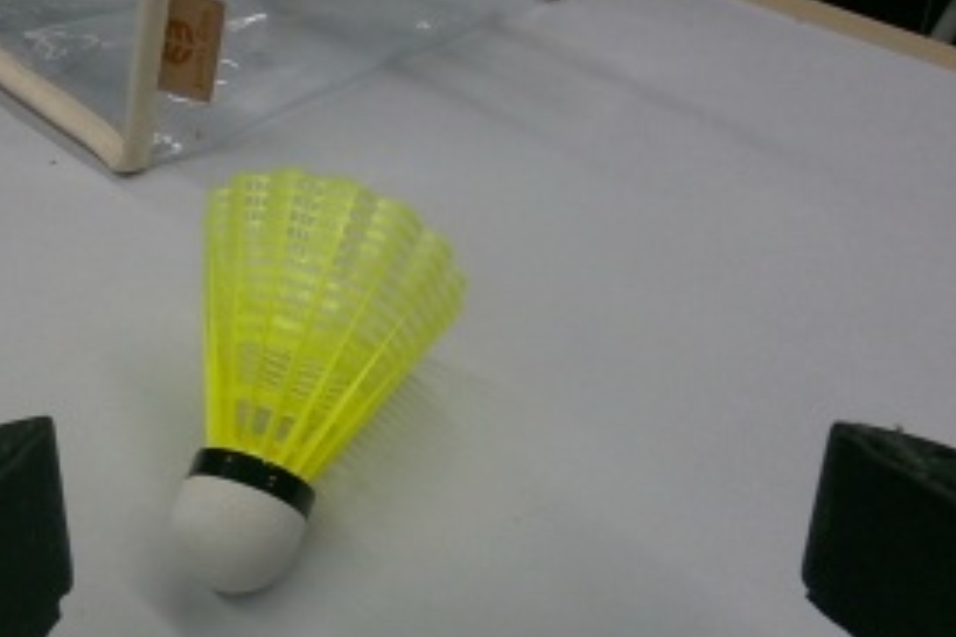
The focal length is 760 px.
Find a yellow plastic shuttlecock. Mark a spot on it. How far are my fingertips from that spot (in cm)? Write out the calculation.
Where the fingertips would meet: at (430, 442), depth: about 11.2 cm
Yellow plastic shuttlecock: at (330, 274), depth: about 15.4 cm
Forward = object depth - fingertip depth = 15.4 - 11.2 = 4.2 cm
Right of the fingertips: about -1.7 cm
Down from the fingertips: about -3.1 cm
Distance = sqrt(forward^2 + right^2 + down^2) = sqrt(4.2^2 + (-1.7)^2 + (-3.1)^2) = 5.5 cm
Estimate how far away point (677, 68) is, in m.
0.33
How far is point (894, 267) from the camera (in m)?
0.24
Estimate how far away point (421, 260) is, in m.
0.16
